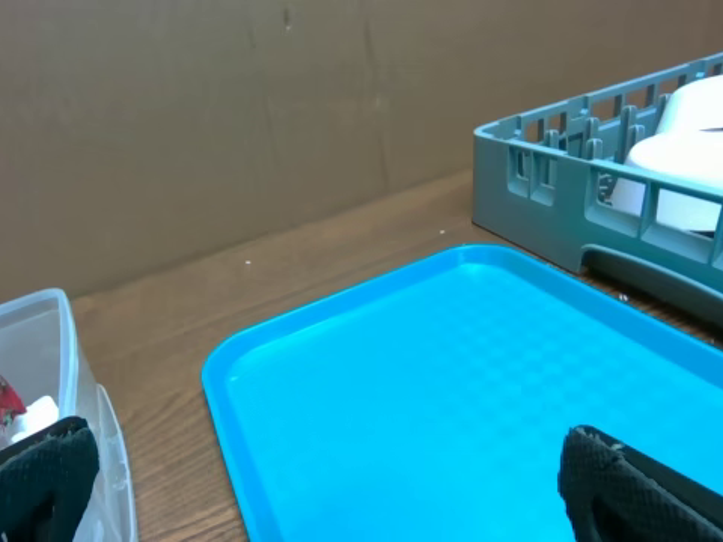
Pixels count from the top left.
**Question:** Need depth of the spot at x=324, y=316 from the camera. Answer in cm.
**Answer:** around 43.8 cm

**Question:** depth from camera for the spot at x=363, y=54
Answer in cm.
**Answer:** around 60.3 cm

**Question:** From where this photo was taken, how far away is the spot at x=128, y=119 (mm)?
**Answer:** around 519 mm

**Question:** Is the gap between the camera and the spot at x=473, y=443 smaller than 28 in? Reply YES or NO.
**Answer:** YES

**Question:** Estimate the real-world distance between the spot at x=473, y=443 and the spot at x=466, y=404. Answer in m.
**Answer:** around 0.033 m

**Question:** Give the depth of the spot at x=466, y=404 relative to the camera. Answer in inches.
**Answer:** around 12.9 in

